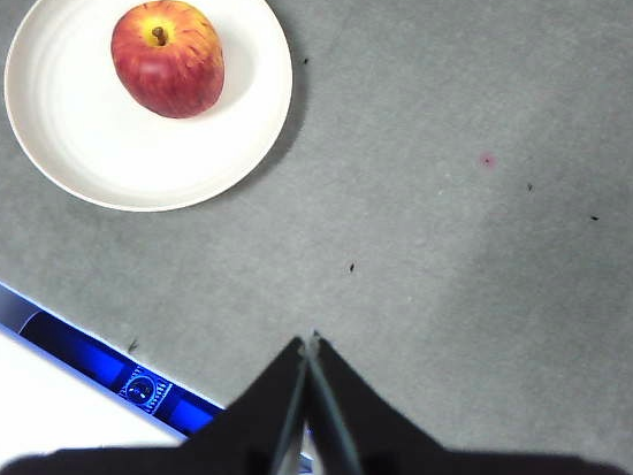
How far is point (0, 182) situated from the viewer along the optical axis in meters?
0.374

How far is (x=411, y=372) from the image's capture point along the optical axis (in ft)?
1.195

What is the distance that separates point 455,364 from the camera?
1.203 ft

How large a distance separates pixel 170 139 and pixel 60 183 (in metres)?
0.081

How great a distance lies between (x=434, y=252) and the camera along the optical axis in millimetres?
381

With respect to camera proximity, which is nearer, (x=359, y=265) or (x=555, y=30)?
(x=359, y=265)

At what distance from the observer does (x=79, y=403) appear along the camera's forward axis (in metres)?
0.359

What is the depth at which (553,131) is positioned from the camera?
1.322 feet

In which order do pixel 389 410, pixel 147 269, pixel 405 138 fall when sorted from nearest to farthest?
pixel 389 410
pixel 147 269
pixel 405 138

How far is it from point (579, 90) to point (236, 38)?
0.885 ft

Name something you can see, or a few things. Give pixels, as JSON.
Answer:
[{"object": "blue strip", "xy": [122, 370]}]

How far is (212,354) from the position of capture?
360 mm

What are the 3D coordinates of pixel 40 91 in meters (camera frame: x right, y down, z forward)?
(-0.200, -0.106, 0.379)

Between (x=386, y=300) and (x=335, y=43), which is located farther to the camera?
(x=335, y=43)

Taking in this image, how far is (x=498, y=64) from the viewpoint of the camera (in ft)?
1.351

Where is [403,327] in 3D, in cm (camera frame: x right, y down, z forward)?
(6.2, 6.4, 37.0)

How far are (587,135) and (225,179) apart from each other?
0.912ft

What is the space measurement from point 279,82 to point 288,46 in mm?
41
